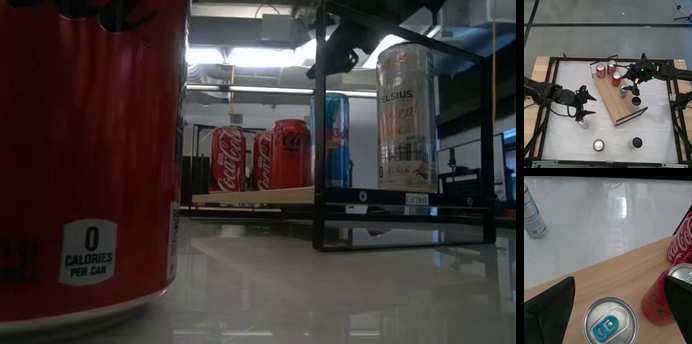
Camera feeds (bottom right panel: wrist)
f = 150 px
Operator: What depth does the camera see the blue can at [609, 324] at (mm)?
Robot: 141 millimeters.
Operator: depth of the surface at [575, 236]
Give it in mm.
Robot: 413 millimeters.
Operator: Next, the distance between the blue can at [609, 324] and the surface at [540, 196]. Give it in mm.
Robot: 494 millimeters.
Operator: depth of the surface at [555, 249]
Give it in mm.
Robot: 391 millimeters.
